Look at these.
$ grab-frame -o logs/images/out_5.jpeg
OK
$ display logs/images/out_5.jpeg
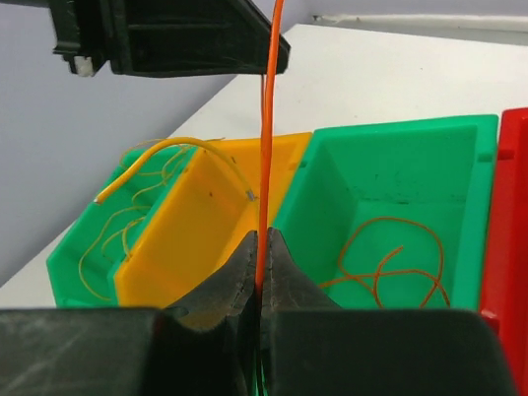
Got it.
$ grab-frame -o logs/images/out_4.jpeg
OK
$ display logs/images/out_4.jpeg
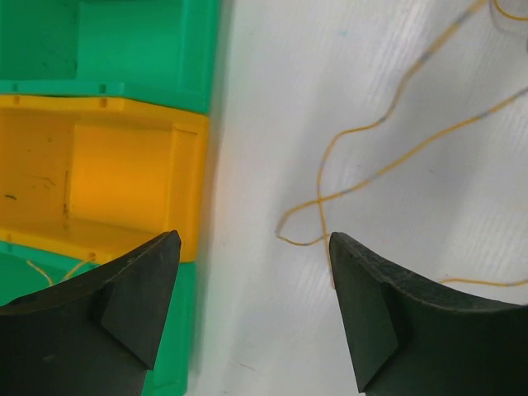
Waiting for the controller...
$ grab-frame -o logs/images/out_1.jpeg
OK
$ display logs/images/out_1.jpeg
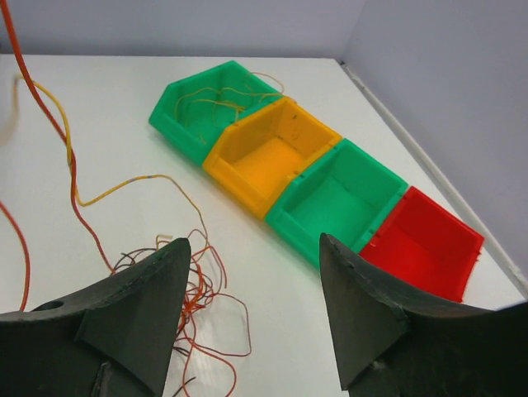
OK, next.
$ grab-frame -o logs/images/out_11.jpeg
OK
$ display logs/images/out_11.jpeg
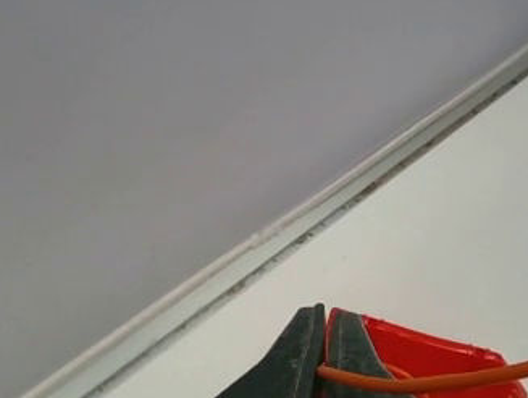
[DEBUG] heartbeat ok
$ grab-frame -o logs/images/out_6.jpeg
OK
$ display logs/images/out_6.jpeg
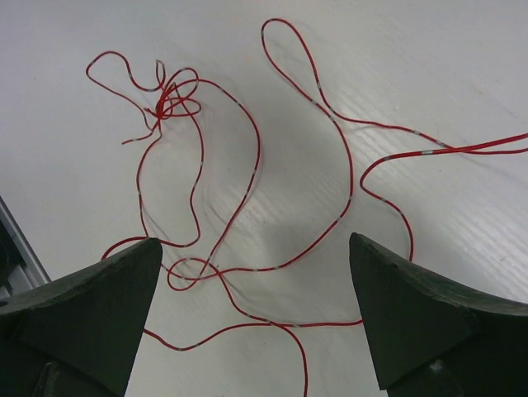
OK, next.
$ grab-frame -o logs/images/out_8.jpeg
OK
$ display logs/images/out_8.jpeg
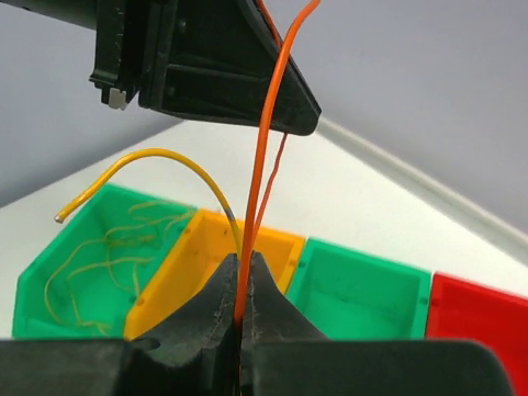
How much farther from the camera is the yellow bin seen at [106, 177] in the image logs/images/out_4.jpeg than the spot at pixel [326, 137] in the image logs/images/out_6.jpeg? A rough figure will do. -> 13 centimetres.
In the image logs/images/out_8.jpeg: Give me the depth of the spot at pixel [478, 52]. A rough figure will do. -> 47 centimetres.
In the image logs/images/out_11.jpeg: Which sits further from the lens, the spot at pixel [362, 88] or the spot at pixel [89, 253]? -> The spot at pixel [362, 88].
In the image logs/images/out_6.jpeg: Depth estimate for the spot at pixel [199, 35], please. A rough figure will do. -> 23 centimetres.
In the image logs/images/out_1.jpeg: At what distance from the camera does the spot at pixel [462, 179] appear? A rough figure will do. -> 61 centimetres.
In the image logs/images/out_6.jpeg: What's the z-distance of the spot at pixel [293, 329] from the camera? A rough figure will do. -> 20 centimetres.
